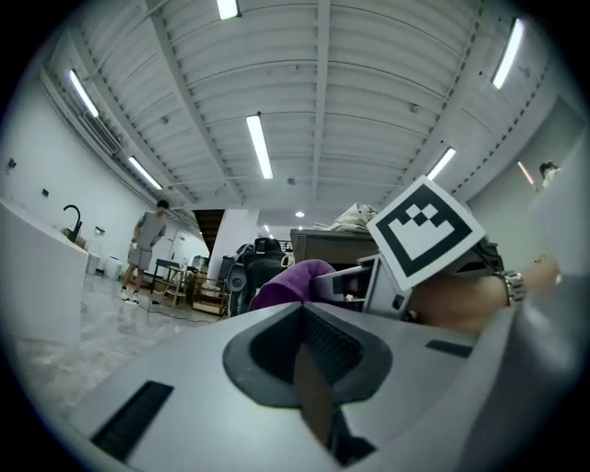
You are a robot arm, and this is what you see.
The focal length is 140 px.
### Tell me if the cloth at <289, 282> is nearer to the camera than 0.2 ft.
Nope

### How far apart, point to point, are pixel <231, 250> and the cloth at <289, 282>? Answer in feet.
The distance is about 11.5 ft.

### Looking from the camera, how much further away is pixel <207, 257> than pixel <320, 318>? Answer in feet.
By about 13.7 ft.

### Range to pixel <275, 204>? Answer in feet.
About 11.6 ft from the camera.

